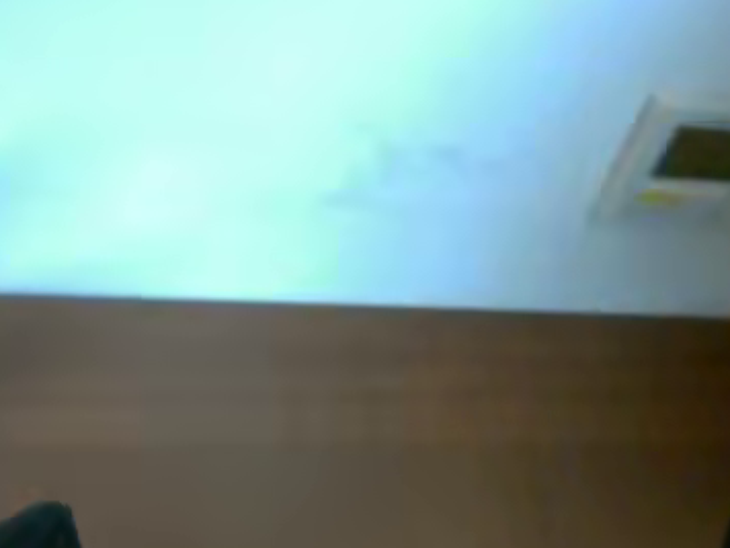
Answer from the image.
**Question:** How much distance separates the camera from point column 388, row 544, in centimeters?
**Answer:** around 50.1 cm

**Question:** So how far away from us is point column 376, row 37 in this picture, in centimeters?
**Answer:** around 45.4 cm

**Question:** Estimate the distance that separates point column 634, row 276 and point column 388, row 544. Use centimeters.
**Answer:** around 36.0 cm

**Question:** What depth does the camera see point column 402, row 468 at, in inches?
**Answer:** around 21.5 in

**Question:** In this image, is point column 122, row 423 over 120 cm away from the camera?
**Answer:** nope

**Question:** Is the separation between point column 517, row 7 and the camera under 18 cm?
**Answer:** nope

